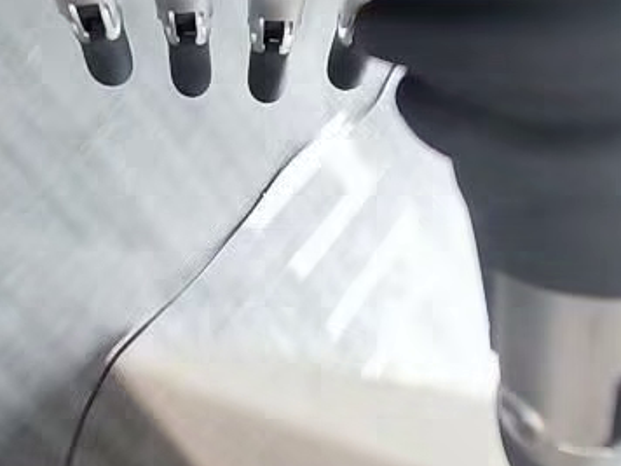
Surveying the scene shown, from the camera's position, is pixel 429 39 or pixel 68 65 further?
pixel 68 65

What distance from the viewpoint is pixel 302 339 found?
0.820m

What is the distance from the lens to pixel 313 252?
82.8 cm

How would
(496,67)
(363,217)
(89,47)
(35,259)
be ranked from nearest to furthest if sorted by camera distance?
(496,67)
(89,47)
(35,259)
(363,217)

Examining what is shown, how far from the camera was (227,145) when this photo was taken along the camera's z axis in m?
0.736

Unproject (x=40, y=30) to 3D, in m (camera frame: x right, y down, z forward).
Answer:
(-0.301, -0.226, 0.578)

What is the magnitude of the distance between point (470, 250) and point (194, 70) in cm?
90.7

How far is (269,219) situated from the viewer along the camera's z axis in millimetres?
782

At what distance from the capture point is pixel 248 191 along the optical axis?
75.8 centimetres

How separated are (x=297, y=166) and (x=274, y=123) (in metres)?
0.074

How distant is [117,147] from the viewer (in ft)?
2.092

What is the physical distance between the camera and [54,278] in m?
0.597

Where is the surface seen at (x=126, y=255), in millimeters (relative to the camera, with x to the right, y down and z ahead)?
(-224, 28, 649)

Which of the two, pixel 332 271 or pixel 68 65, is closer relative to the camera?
pixel 68 65

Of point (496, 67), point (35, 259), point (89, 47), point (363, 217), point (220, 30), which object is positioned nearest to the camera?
point (496, 67)

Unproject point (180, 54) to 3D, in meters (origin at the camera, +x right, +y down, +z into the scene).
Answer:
(-0.047, -0.064, 0.190)

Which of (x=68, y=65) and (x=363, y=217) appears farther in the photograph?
(x=363, y=217)

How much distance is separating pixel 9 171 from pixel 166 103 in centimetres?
20.5

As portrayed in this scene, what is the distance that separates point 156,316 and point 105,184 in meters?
0.176

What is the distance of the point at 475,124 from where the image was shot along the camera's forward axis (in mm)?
67

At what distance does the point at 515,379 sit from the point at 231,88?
27.85 inches

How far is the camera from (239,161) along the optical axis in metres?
0.749
